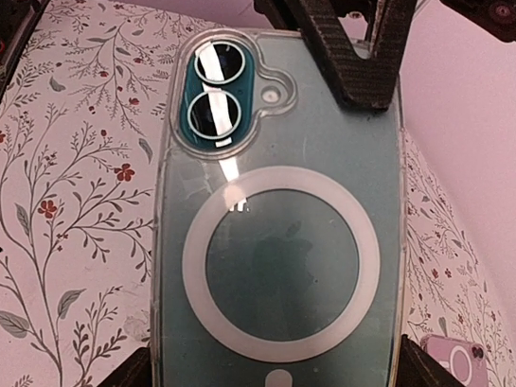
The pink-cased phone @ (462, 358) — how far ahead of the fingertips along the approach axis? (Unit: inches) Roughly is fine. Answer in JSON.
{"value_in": 6}

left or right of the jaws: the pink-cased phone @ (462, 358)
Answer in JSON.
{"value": "right"}

